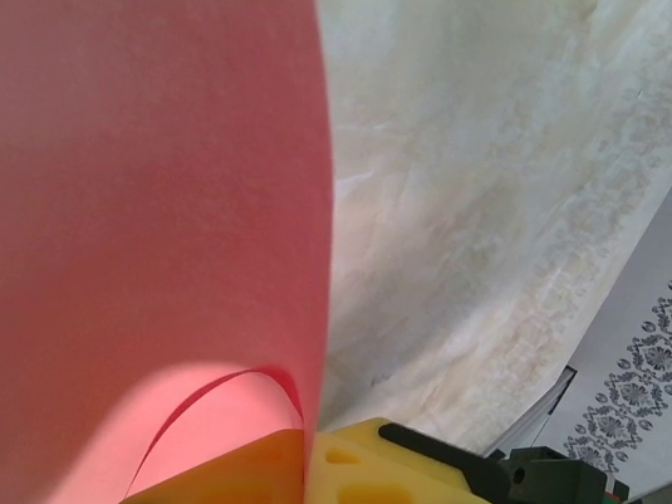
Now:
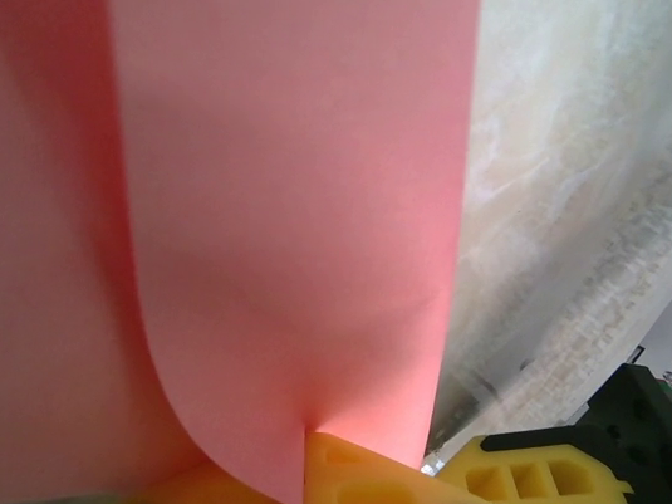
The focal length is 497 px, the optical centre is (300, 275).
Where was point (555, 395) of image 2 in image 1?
[453, 415]
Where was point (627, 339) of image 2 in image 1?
[542, 360]
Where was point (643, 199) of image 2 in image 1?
[476, 213]
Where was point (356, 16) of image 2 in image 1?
out of view
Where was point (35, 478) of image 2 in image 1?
out of view
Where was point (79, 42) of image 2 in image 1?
out of view
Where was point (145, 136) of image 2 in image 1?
out of view
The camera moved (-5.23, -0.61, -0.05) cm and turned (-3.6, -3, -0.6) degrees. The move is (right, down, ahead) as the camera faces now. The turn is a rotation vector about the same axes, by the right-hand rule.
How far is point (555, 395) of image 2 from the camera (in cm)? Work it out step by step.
Same point in image 1: (453, 415)
Lens distortion: small
With the camera's turn undone = (453, 415) rotated by (3.6, 3, 0.6) degrees = (478, 386)
Shift in x = 478 − 555 = -77 px
Pixels from centre = 478 − 300 = 178 px
Depth = (focal length × move right − pixels from centre × move ahead) ÷ shift = (497 × (-5.23) − 178 × (-0.05)) ÷ (-77) = (-2599.31 − (-8.9)) ÷ (-77) = -2590.41 ÷ (-77) = 33.6 cm
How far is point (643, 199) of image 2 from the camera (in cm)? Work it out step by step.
Same point in image 1: (476, 213)
Lens distortion: small
With the camera's turn undone = (476, 213) rotated by (3.6, 3, 0.6) degrees = (509, 181)
Shift in x = 509 − 643 = -134 px
Pixels from centre = 509 − 300 = 209 px
Depth = (focal length × move right − pixels from centre × move ahead) ÷ shift = (497 × (-5.23) − 209 × (-0.05)) ÷ (-134) = (-2599.31 − (-10.45)) ÷ (-134) = -2588.86 ÷ (-134) = 19.3 cm
